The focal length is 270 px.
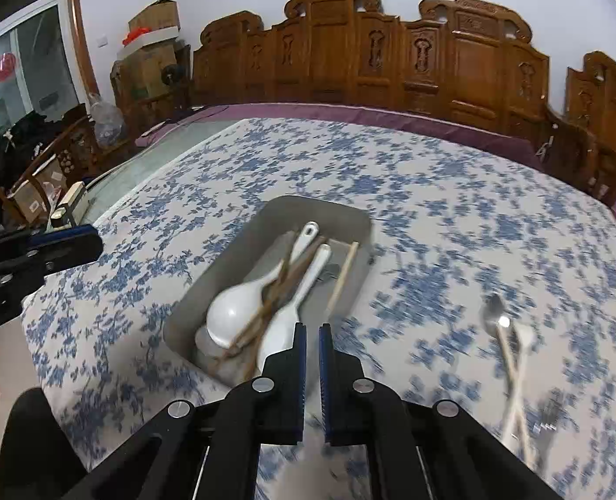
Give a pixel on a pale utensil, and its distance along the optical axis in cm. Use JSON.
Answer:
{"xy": [518, 389], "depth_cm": 15.8}

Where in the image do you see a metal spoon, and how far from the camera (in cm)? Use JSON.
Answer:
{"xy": [495, 310], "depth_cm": 21.3}

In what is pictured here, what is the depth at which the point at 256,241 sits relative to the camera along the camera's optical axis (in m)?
0.296

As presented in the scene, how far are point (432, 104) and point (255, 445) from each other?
4.234 ft

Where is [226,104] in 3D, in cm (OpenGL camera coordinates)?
(-53.1, 95.3, -152.3)

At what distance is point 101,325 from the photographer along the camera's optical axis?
0.261m

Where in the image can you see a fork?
[548, 413]

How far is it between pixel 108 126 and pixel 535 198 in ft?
6.880

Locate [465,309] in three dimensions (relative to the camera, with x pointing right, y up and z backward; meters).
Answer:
(0.159, -0.058, -0.235)

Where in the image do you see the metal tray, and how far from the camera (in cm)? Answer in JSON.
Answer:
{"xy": [348, 220], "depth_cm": 28.9}

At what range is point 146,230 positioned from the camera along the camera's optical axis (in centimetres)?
39.3

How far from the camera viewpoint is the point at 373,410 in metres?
0.065

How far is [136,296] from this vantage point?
29.3 centimetres

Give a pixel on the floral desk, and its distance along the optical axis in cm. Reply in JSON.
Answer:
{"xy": [467, 198], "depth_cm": 36.7}

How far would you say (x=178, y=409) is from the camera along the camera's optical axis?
0.202 feet

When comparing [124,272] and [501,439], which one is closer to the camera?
[501,439]

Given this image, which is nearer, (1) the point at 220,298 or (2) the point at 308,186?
(1) the point at 220,298

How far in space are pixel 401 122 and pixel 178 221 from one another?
35.85 inches

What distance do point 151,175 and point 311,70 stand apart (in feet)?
3.447

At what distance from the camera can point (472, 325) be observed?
0.221 metres

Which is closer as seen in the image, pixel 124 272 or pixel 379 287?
pixel 379 287

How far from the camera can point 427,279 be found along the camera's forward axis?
26.8 cm
